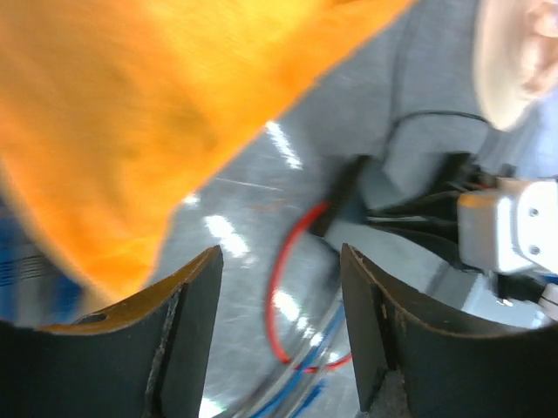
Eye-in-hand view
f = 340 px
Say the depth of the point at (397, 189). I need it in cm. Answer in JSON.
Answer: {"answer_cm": 36.8}
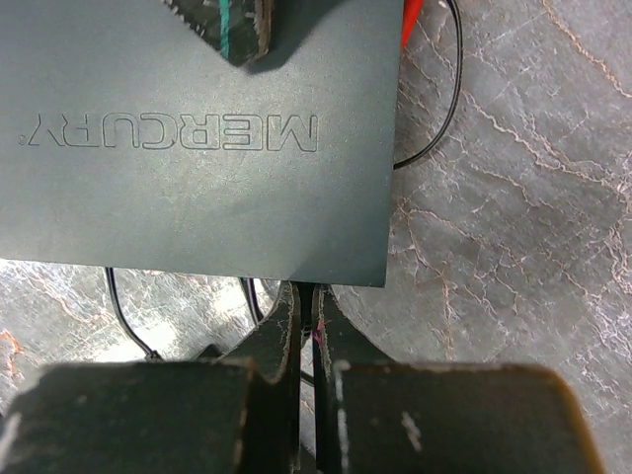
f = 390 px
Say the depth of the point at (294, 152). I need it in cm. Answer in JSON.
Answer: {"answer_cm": 12.4}
